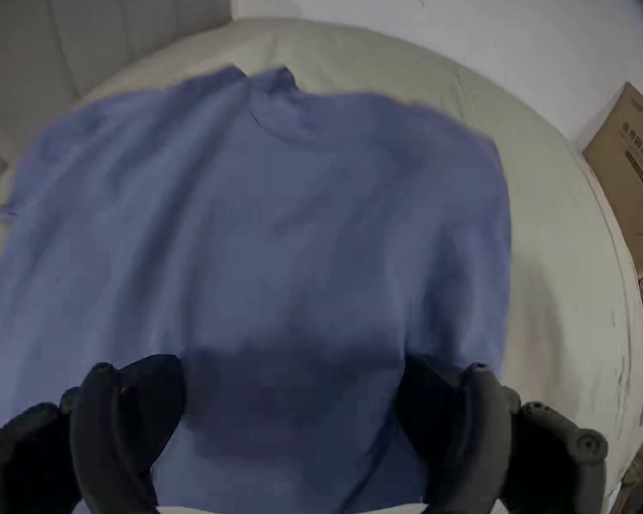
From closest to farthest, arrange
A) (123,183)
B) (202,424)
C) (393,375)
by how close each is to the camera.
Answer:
(202,424), (393,375), (123,183)

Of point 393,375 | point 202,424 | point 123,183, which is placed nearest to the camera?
point 202,424

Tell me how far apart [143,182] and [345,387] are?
0.713 feet

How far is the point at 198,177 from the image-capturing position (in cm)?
17.2

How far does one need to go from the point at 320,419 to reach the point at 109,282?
0.162m

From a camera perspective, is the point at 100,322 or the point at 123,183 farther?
the point at 123,183

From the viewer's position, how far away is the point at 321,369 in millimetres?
127

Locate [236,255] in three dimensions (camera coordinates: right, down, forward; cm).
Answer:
(-5.5, -0.1, 15.0)

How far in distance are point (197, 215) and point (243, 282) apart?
0.063 metres

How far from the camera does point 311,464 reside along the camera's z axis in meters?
0.103

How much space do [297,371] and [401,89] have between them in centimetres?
34.5

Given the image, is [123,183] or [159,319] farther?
[123,183]

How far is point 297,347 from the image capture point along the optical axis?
0.426ft

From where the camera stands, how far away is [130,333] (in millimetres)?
116

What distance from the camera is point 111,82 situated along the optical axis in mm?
218

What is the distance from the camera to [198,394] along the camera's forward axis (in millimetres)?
110

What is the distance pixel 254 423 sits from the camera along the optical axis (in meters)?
0.109

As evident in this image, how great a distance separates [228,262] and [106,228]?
11.4 cm

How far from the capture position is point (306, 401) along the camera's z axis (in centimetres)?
11.9

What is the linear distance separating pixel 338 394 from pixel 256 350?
0.171 feet

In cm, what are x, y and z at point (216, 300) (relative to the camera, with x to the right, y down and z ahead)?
(-6.3, 2.7, 13.5)

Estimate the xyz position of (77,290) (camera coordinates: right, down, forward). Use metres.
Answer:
(-0.177, 0.027, 0.116)

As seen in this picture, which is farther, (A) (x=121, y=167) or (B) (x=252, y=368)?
(A) (x=121, y=167)
